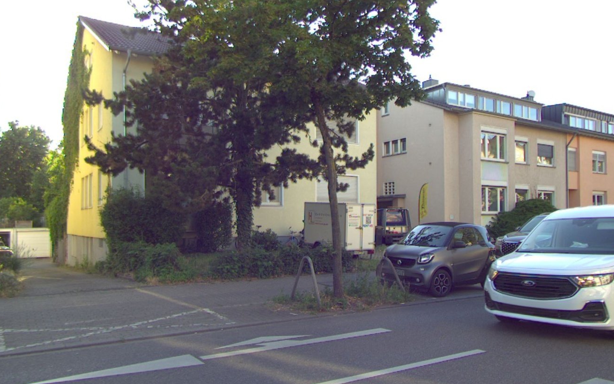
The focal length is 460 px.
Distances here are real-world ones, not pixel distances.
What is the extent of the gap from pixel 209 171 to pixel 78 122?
52.4 feet

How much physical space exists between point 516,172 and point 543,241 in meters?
26.9

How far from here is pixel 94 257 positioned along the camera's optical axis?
61.6 ft

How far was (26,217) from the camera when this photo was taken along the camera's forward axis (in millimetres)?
35929

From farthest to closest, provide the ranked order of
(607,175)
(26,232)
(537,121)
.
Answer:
(607,175), (26,232), (537,121)

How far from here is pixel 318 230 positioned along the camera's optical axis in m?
16.9

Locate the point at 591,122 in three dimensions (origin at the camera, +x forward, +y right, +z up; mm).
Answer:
(40165, 23200, 5377)

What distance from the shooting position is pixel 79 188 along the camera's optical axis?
23201 millimetres

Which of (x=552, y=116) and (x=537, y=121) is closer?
(x=537, y=121)

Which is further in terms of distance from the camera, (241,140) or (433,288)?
(241,140)

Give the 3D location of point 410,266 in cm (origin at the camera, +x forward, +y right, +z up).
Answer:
(1030, 224, -158)

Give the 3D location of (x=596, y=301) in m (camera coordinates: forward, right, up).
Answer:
(6.28, 3.76, -1.38)

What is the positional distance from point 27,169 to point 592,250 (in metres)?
68.4

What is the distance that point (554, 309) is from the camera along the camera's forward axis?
6.56m

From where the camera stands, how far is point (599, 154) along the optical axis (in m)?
38.7

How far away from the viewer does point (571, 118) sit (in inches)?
1507

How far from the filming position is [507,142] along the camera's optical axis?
30.0 metres

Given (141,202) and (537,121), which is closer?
(141,202)

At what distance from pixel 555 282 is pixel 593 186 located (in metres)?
36.7

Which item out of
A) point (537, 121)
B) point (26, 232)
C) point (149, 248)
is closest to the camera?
point (149, 248)

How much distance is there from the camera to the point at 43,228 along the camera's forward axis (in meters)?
36.0

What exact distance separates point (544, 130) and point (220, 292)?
3161cm

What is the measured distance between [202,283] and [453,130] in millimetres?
21860
